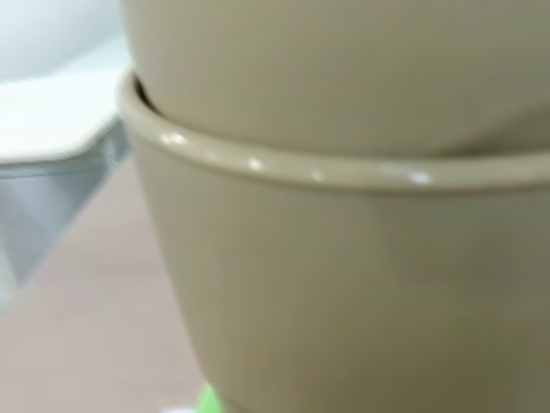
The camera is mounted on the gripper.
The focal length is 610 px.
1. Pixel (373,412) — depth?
7.7 cm
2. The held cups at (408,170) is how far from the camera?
5.8 cm
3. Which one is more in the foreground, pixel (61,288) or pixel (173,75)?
pixel (173,75)
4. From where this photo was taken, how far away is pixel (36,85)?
157.1 cm
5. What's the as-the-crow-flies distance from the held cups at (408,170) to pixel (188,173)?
2.4 cm
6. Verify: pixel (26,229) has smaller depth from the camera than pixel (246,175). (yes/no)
no
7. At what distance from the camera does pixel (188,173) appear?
6.8 cm
